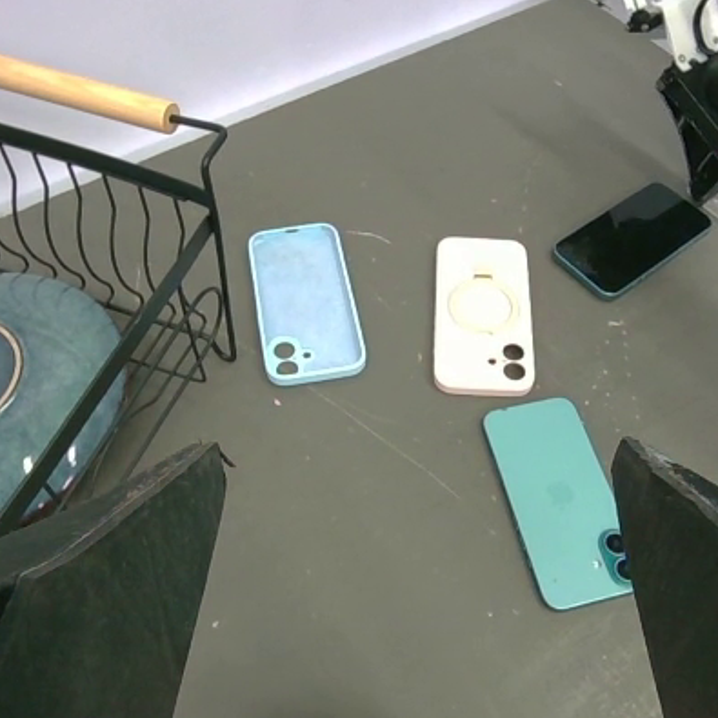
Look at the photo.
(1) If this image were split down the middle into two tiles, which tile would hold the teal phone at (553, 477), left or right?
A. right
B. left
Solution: A.
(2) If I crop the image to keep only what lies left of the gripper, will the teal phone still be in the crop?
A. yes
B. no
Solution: B.
